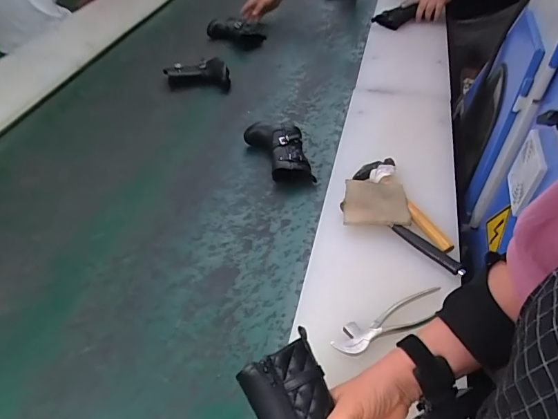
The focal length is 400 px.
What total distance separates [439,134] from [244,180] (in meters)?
0.597

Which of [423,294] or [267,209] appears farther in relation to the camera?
[267,209]

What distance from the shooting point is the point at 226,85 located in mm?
1185

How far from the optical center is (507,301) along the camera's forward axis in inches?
15.46

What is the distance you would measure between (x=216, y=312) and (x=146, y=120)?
1.981 ft

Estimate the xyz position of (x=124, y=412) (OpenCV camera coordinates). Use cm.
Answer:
(-21.4, 28.1, 55.5)

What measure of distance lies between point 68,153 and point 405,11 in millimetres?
1074

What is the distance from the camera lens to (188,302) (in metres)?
0.681

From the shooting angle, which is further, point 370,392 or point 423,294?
point 423,294

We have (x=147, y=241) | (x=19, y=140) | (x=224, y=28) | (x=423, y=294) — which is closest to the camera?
(x=423, y=294)

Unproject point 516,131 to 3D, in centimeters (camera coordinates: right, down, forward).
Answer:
(40.5, -13.2, 68.1)

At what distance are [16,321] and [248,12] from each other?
138.4cm

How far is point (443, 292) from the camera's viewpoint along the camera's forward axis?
625 mm

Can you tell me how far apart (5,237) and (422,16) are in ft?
4.250

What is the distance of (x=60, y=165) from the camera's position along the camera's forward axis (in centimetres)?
93.7

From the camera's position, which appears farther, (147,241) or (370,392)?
(147,241)

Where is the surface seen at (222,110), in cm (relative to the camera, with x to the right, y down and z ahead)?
(-15.7, -27.7, 111.8)

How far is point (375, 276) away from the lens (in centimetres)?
65.5

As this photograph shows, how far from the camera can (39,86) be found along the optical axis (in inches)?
46.67

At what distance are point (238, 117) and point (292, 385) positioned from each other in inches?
32.44

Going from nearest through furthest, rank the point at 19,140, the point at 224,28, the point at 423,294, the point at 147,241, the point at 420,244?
the point at 423,294, the point at 420,244, the point at 147,241, the point at 19,140, the point at 224,28

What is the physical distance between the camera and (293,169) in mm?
861

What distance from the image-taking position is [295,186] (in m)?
0.880
